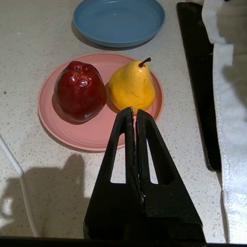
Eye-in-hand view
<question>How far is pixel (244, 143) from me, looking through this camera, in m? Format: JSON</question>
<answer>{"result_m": 0.315}</answer>
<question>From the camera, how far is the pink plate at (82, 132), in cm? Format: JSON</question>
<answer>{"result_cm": 30.2}</answer>
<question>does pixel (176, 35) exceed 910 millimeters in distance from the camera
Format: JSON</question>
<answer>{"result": false}</answer>
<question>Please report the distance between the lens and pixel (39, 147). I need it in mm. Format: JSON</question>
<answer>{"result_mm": 290}</answer>
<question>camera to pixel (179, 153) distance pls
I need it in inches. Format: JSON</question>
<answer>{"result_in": 12.0}</answer>
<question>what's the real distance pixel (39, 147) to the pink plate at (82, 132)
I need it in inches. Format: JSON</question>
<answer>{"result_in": 2.4}</answer>
